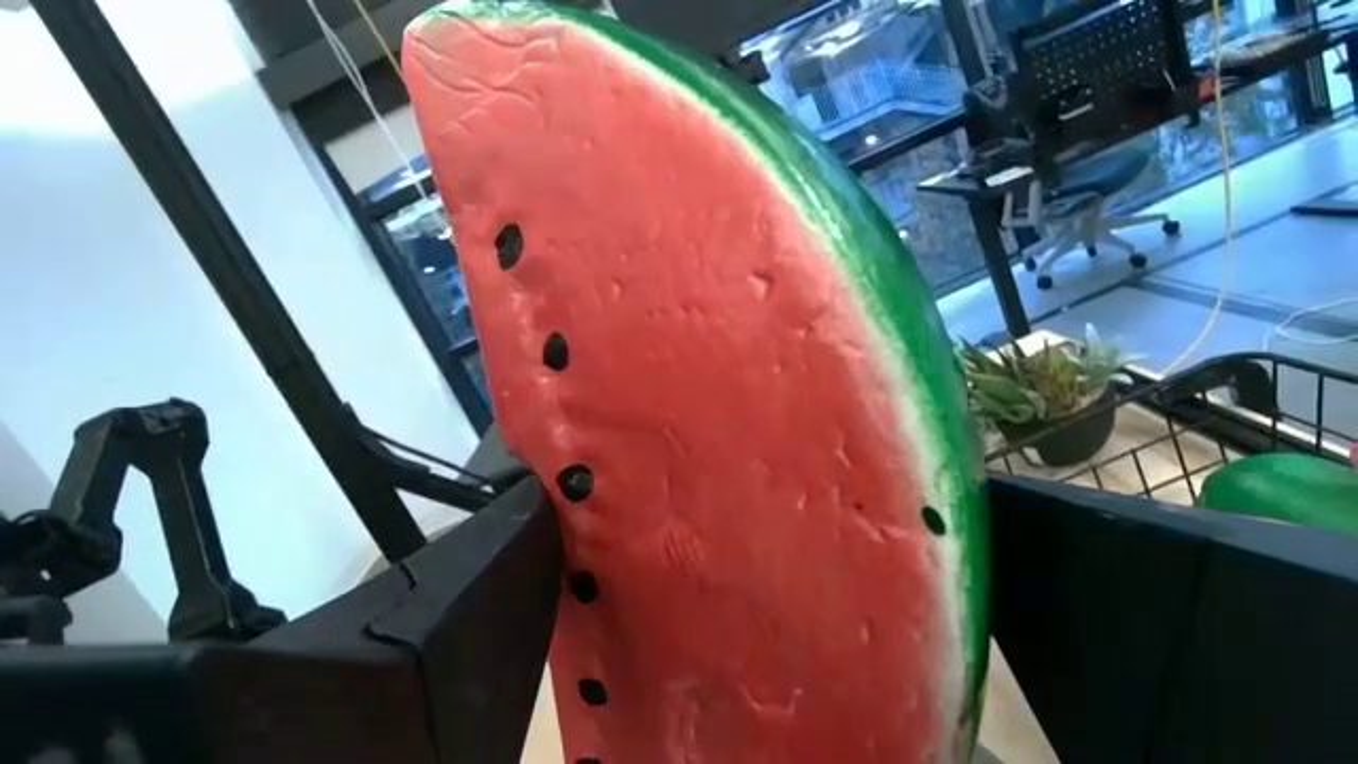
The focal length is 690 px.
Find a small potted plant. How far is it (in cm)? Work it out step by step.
Position in the image: (1034, 393)
Edge pixels: (1045, 346), (1061, 466)
Size in pixels = sqrt((1061 - 1045)**2 + (466 - 346)**2) = 121 px
Real size ~ 10.1 cm
Depth = focal length * real size / size in pixels = 690 * 10.1 / 121 = 57.6 cm
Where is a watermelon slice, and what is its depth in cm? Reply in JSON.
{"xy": [718, 351], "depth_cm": 8.1}
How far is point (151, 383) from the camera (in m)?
2.713
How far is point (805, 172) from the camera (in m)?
0.079
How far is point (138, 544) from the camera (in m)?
2.382
